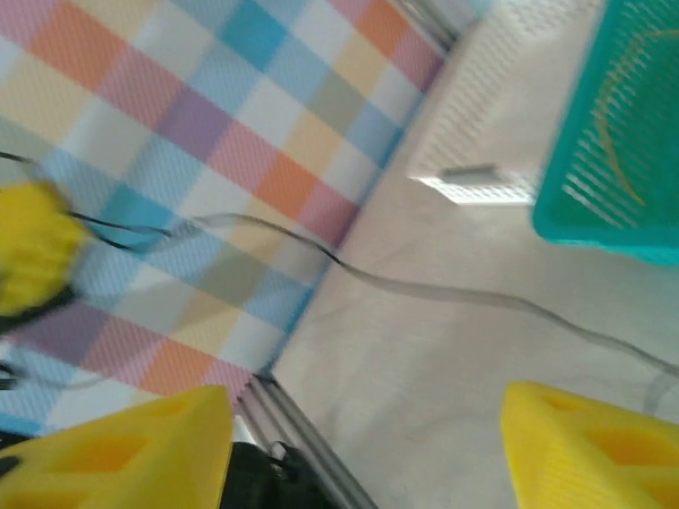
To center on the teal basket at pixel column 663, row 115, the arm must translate right.
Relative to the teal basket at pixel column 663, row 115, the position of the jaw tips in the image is lower.
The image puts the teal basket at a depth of 39 centimeters.
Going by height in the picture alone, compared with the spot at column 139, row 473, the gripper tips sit higher.
